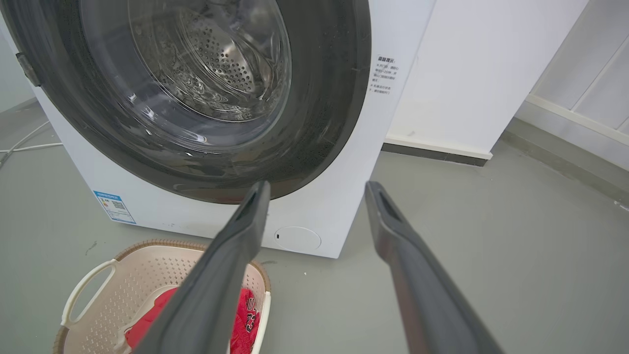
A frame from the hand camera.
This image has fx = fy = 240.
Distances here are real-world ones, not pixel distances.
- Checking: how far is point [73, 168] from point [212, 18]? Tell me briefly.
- Approximately 866 mm.
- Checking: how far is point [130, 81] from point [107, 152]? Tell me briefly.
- Approximately 135 mm.
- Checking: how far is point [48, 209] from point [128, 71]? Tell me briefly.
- Approximately 628 mm.
